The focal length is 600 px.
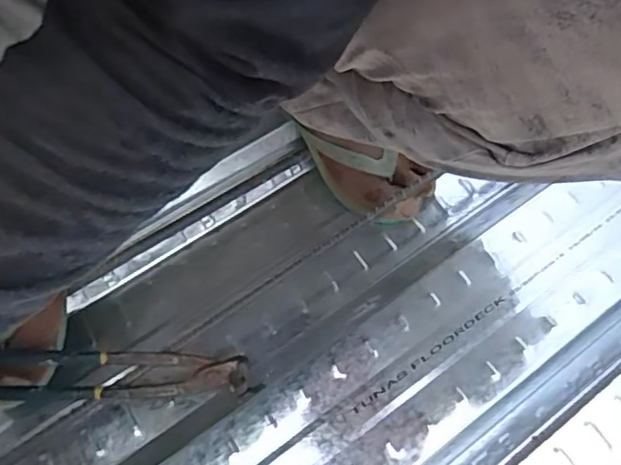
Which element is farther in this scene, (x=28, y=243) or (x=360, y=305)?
(x=360, y=305)

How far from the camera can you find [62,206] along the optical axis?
0.786ft

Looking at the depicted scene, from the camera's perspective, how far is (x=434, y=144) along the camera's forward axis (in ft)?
0.947

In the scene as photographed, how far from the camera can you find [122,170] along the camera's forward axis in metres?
0.242

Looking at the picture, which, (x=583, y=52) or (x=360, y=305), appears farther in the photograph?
(x=360, y=305)

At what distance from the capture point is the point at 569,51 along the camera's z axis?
200 mm

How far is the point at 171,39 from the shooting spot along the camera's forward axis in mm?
234

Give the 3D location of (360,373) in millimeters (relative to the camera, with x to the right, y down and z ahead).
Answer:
(42, 115, 498)

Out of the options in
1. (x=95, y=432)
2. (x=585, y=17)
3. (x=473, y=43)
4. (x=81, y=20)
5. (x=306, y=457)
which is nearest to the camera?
(x=585, y=17)

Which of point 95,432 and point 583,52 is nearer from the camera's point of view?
point 583,52

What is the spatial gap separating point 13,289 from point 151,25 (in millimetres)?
113

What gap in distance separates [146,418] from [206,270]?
0.469 feet

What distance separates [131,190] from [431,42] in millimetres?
134

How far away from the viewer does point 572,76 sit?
20.3 centimetres

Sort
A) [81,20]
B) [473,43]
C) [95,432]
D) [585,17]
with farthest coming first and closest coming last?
[95,432] > [81,20] > [473,43] > [585,17]

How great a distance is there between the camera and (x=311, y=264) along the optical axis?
600 millimetres

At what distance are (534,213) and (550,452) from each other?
0.205 metres

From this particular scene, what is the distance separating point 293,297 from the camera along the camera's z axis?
585 mm

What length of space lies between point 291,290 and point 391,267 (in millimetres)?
99

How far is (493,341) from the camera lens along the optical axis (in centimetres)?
49.3

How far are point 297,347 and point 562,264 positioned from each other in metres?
0.250

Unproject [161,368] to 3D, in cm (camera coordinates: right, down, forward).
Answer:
(-12.0, 11.0, 52.2)

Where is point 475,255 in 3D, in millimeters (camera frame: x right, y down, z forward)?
(149, 21, 531)
